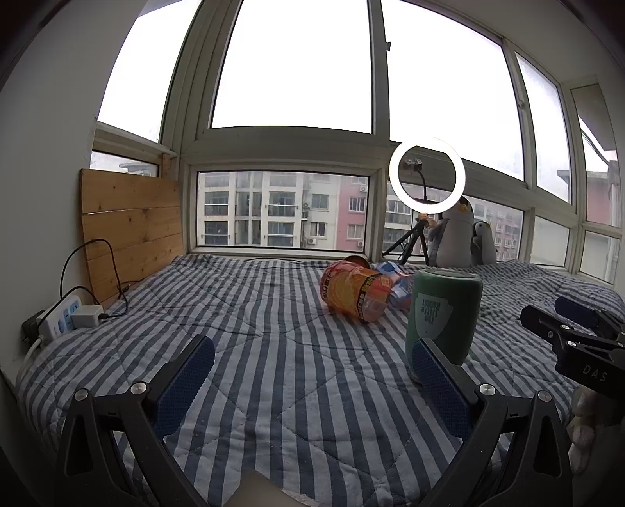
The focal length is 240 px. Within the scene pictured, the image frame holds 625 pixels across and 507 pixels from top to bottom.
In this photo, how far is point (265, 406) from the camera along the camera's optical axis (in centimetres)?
18.7

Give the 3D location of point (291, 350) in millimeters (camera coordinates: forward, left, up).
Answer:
(279, 26, -102)

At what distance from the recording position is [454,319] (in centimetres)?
18.9

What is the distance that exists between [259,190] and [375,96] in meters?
0.554

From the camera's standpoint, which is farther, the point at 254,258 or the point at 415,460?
the point at 254,258

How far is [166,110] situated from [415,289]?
91.4cm

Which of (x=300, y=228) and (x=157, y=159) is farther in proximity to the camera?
(x=300, y=228)

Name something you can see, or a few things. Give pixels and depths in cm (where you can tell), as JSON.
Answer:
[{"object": "orange printed cup", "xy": [356, 291], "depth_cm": 35.2}, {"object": "wooden board", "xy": [131, 230], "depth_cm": 46.1}, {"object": "power strip", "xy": [63, 314]}]

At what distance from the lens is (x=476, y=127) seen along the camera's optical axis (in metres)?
0.772

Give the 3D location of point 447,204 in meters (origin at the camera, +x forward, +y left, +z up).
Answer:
(0.655, -0.419, 0.193)

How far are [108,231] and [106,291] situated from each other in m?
0.128

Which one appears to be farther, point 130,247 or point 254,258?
point 254,258

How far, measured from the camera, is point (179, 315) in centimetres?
33.5

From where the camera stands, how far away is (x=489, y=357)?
246mm

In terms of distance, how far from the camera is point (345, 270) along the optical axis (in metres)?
0.383

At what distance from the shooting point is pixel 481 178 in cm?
78.9

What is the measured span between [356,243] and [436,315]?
70.2 centimetres

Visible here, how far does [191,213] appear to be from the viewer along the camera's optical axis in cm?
77.6
